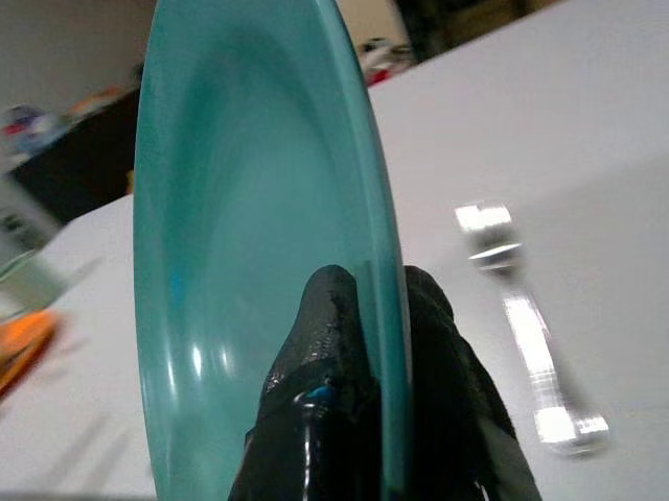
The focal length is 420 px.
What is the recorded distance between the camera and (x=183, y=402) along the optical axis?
200 mm

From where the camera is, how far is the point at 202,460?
185 mm

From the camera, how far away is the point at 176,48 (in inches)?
5.65

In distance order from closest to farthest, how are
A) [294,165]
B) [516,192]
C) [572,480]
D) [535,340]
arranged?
[294,165] → [572,480] → [535,340] → [516,192]

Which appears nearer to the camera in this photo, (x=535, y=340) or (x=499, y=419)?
(x=499, y=419)

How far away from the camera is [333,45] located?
0.217ft

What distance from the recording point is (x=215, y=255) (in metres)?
0.186

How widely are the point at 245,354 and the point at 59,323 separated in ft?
1.958

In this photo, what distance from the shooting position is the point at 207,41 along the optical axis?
134 mm

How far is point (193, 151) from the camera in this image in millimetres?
176

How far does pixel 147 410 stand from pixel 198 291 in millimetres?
63

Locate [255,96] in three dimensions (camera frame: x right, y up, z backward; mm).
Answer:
(-24, 46, -130)

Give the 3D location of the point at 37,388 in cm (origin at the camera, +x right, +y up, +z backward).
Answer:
(-35.1, -16.8, -50.5)

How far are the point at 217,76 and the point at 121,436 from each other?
343 millimetres

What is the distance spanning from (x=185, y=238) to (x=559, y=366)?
0.655ft

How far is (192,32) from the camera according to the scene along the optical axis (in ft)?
0.440

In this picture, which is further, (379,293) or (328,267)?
(328,267)

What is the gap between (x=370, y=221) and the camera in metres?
0.061

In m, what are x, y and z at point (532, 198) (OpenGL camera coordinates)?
(0.154, 0.037, -0.332)

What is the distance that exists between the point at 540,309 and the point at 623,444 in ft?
0.270

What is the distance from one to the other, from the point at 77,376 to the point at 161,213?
15.30 inches

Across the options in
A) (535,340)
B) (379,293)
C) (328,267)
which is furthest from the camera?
(535,340)

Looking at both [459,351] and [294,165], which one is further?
[294,165]
